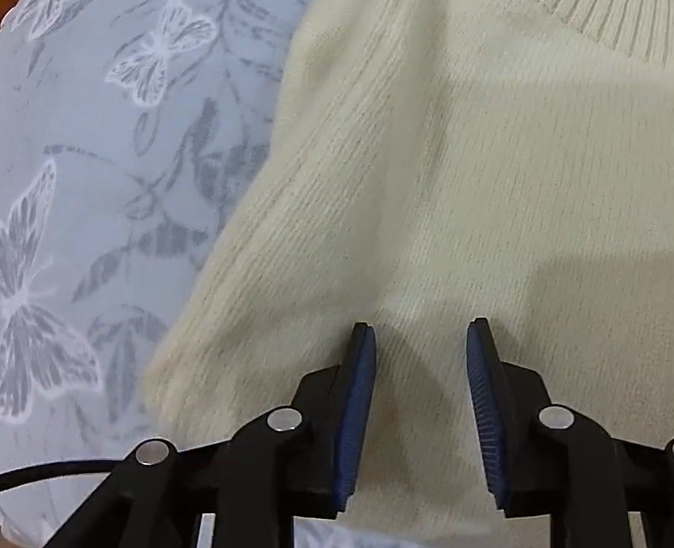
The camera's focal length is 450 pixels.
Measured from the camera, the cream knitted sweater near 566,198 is 12.5 centimeters away.
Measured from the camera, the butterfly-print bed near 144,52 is 21.3 centimeters away.
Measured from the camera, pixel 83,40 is 23.3 centimeters away.
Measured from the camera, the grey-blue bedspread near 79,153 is 20.8 centimeters away.
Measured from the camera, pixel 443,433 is 12.6 centimeters away.
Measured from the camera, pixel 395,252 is 13.3 centimeters away.
